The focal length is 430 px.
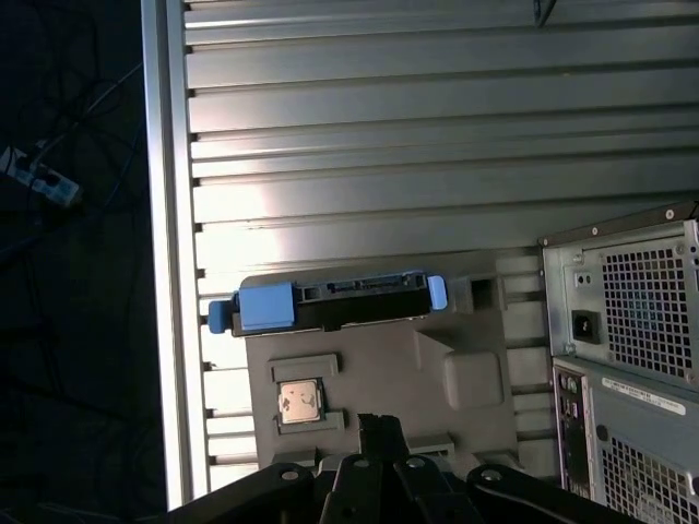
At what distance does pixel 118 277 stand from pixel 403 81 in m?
1.060

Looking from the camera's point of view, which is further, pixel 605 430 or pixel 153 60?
pixel 153 60

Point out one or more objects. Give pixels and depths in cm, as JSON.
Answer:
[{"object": "grey holder", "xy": [382, 352], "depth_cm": 36.4}, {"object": "ribbed metal bench", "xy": [382, 131], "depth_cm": 38.0}, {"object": "disk", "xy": [350, 302], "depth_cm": 21.7}, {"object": "case", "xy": [623, 307], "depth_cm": 28.8}, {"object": "chip", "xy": [297, 401], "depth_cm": 35.2}]

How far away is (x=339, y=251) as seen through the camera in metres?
0.375

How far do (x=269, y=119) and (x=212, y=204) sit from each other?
90 millimetres

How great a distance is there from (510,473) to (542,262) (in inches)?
11.79

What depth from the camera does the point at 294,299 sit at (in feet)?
0.702

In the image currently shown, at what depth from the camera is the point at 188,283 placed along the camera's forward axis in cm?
37.1

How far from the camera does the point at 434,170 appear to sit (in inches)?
14.93

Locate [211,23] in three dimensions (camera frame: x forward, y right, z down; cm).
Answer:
(38.2, -12.3, -21.8)

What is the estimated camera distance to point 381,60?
38.2 cm

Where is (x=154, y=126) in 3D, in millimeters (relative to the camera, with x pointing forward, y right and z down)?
(374, -170, -124)

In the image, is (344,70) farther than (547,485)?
Yes

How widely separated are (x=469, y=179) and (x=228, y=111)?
220 millimetres

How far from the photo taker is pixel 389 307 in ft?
0.712

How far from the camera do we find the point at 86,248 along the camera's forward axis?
3.849ft

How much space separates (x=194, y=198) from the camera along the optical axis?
375mm

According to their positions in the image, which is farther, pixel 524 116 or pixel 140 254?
pixel 140 254
